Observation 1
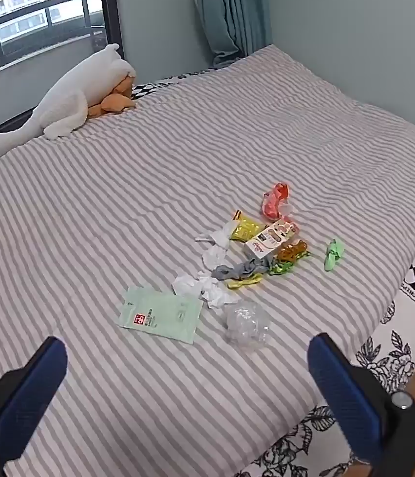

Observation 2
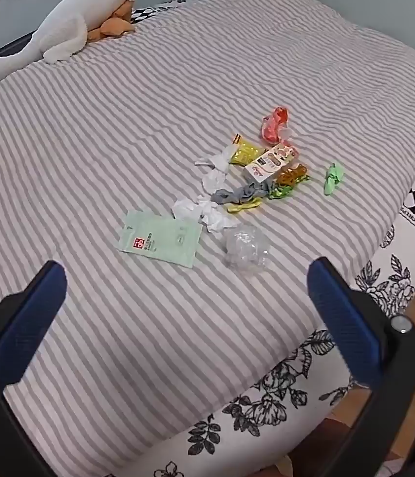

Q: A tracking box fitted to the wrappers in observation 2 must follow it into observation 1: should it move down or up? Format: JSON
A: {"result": "down"}
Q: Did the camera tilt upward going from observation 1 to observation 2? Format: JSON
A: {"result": "no"}
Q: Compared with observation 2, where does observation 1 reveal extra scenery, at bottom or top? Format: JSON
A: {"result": "top"}
